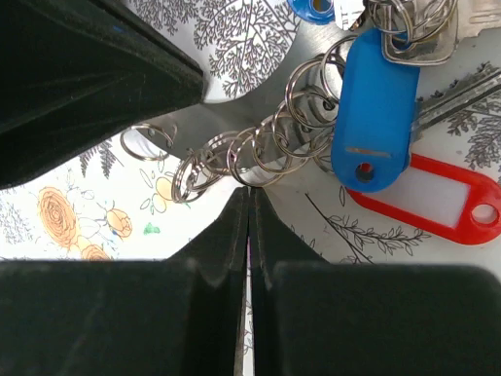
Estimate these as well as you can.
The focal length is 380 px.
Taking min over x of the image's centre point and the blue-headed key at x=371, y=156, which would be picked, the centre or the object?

the centre

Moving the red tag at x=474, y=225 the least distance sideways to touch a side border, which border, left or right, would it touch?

right

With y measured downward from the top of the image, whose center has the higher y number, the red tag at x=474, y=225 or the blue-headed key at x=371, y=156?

the red tag

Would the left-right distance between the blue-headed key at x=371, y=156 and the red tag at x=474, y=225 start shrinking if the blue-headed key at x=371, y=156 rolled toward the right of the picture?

yes

